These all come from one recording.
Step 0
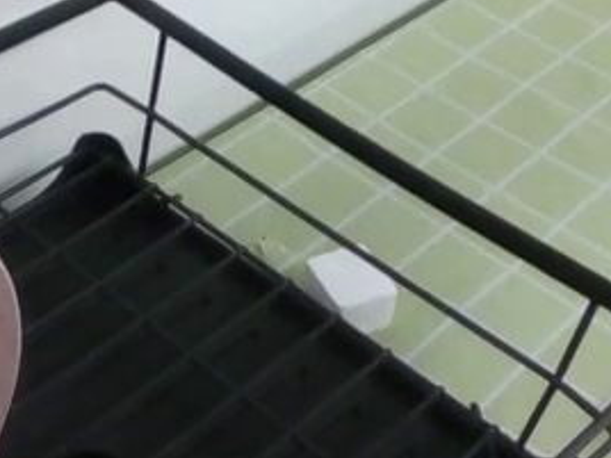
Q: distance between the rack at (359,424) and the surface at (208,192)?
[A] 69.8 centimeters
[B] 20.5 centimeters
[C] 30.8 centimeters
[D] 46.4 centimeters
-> [B]
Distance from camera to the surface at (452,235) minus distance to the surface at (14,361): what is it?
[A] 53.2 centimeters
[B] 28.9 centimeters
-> [B]
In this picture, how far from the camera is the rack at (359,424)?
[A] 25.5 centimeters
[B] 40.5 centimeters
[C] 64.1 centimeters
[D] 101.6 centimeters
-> [C]
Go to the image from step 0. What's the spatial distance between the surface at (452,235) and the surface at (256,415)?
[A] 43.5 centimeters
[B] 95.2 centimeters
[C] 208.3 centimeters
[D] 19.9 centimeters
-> [D]
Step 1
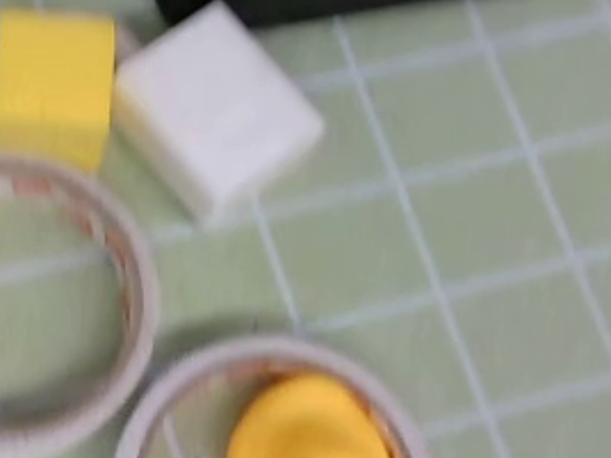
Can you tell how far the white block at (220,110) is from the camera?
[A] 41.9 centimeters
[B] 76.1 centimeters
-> [A]
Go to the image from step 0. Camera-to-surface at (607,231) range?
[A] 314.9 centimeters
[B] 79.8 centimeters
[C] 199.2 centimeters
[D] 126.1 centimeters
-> [B]
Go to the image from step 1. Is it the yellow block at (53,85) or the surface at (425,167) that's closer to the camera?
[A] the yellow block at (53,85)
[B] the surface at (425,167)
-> [A]
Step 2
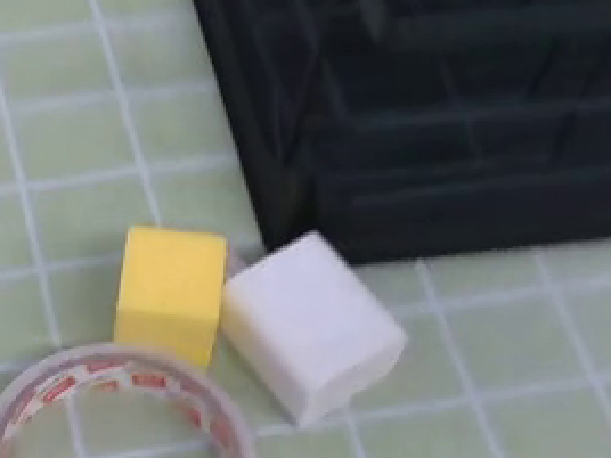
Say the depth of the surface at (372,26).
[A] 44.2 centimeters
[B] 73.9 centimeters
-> [A]
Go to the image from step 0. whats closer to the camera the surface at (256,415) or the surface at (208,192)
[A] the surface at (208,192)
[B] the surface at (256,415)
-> [B]
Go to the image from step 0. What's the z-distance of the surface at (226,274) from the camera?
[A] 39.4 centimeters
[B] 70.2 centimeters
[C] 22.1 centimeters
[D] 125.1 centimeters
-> [B]
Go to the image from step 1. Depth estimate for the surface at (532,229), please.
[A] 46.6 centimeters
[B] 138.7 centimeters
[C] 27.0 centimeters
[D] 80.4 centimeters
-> [A]
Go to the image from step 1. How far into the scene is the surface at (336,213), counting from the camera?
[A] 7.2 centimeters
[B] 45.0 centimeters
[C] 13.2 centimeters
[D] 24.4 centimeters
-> [B]
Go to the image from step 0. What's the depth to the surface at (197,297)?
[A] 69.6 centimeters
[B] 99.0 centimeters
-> [A]
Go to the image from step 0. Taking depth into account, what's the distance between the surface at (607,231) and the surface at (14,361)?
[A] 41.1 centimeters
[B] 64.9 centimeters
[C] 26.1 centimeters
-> [A]
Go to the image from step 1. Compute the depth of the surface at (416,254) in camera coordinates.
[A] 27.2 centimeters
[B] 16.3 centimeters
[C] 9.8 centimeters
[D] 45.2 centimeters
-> [D]
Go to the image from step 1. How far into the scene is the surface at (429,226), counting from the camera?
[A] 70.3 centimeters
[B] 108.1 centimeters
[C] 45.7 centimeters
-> [C]
